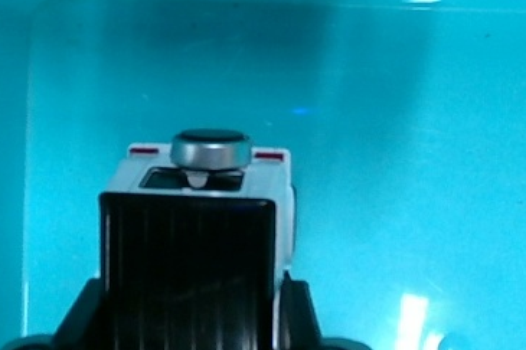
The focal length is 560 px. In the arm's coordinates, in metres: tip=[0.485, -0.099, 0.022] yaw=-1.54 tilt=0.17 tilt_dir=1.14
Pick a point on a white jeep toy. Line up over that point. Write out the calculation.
White jeep toy: pixel (205, 179)
Where the gripper would land: (200, 311)
Gap right in the picture ≈ 0.007 m
Gap up in the picture ≈ 0.044 m
Picture right, in the arm's axes = (cos(yaw), sin(yaw)) = (cos(-1.54), sin(-1.54)) = (0.031, -1.000)
Picture up, in the arm's axes = (-sin(yaw), cos(yaw)) = (1.000, 0.031)
Move = gap right × picture right + gap up × picture up = 0.007 × (0.031, -1.000) + 0.044 × (1.000, 0.031) = (0.044, -0.006) m
Target = tip + move = (0.485, -0.099) + (0.044, -0.006) = (0.529, -0.105) m
Distance to move = √(0.044² + (-0.006)²) = 0.044 m
Already lined up (within 0.02 m)? 0.044 ≥ 0.02, so no
